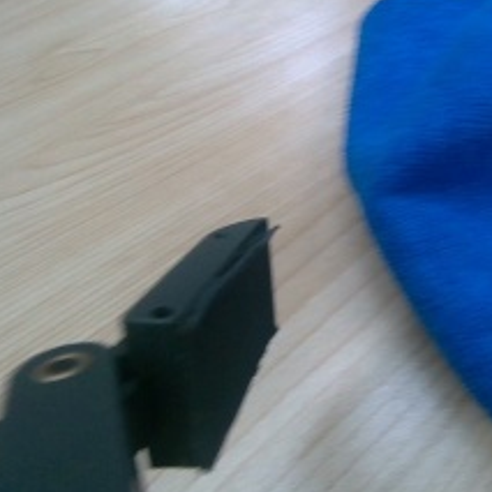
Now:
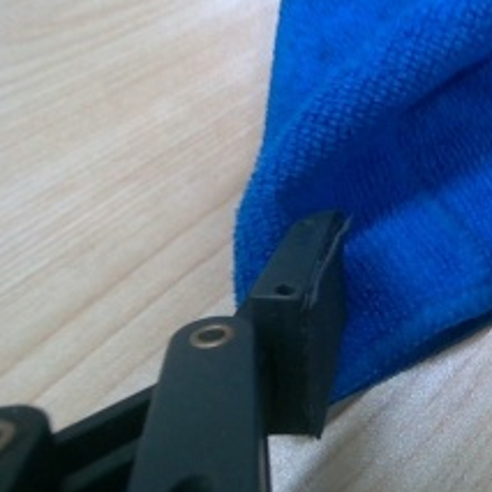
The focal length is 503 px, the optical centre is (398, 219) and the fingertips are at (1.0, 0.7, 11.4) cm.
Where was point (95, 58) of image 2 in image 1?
[148, 150]
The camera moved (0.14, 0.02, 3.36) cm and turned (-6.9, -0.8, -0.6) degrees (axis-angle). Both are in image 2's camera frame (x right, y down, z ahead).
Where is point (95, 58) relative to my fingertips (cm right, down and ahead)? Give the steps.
Same point in image 1: (148, 150)
Lens distortion: small
With the camera's turn undone = (148, 150) rotated by (6.9, 0.8, 0.6) degrees = (152, 85)
Disparity in x = 152 - 95 = 57 px
Pixels from centre = 152 - 398 = -246 px
Depth = (focal length * move right - pixels from centre * move ahead) / disparity = (503 * 0.14 - (-246) * 3.36) / 57 = (70.42 - (-826.56)) / 57 = 896.98 / 57 = 15.7 cm
Right of the camera = (x - centre x) * depth / focal length = (95 - 398) * 15.7 / 503 = -9.5 cm
Down from the camera = (y - centre y) * depth / focal length = (58 - 219) * 15.7 / 503 = -5.0 cm
Offset = (right, down, depth) - fingertips = (-9.5, -5.0, 15.7) - (1.0, 0.7, 11.4) = (-10.5, -5.7, 4.3) cm
Between the fingers? no
